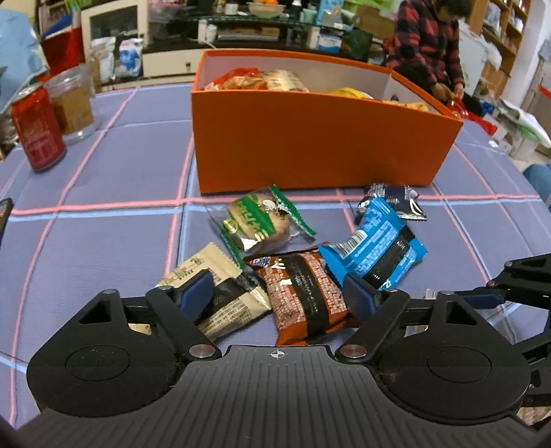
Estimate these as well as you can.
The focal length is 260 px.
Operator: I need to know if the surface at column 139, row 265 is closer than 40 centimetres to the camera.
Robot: yep
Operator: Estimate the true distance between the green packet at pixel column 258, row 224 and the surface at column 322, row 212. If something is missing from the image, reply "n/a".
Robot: Best guess: 7.5 centimetres.
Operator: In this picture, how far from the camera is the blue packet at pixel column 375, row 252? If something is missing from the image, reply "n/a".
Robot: Approximately 18.2 centimetres.
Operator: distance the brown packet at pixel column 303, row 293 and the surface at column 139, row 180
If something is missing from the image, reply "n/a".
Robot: It's about 20.9 centimetres.
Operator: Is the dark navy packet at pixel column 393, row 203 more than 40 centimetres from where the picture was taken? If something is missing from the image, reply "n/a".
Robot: nope
